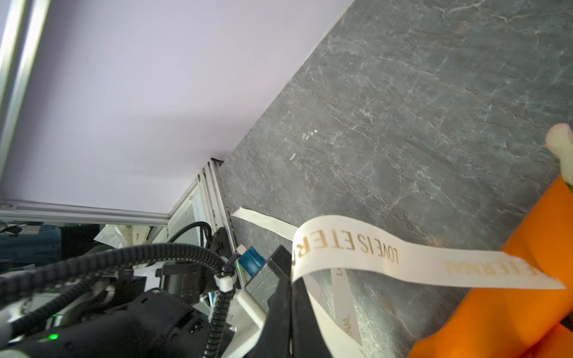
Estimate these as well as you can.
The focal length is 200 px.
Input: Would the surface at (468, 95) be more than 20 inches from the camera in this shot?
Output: No
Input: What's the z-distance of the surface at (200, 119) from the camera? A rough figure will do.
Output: 51 centimeters
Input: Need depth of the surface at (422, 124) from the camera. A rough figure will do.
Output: 29 centimeters
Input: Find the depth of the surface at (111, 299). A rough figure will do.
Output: 20 centimeters
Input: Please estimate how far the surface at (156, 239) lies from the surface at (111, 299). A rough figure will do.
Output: 66 centimeters
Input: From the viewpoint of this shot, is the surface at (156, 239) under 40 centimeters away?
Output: No
